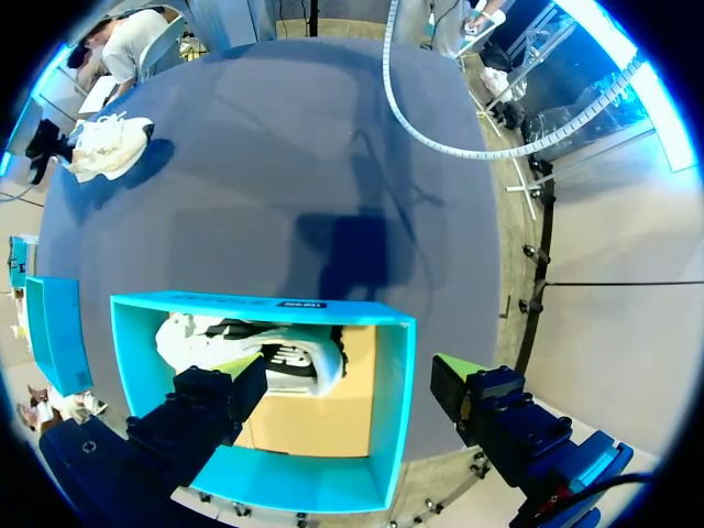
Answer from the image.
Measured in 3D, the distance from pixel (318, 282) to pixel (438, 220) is 21.9 centimeters.
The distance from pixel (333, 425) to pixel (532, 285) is 160.3 centimeters.
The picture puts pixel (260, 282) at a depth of 33.3 centimeters.
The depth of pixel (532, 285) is 125.4 centimeters.
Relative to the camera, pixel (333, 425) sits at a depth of 32.6 centimeters.
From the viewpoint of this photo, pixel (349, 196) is 35.1 centimeters away.
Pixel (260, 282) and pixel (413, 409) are 33.5 centimeters apart.
